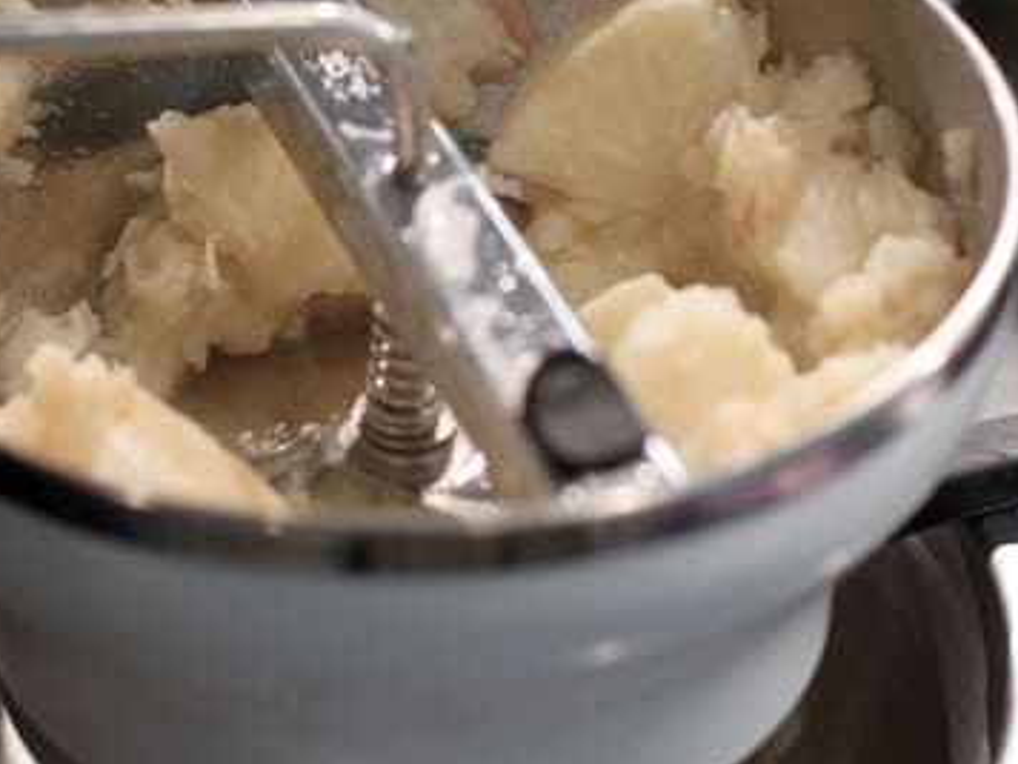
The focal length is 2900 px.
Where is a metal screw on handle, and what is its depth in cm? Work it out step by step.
Position in the image: (401, 416)
Edge pixels: (381, 304), (416, 490)
Size in pixels = √((416 − 381)² + (490 − 304)²) = 189 px
Real size ≈ 3.8 cm
Distance from the camera = focal length × real size ÷ size in pixels = 2900 × 3.8 ÷ 189 = 58.3 cm
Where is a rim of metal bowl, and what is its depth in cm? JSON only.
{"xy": [507, 525], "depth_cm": 45.4}
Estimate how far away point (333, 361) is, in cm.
63.6
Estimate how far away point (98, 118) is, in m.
0.64
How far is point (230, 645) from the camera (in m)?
0.48
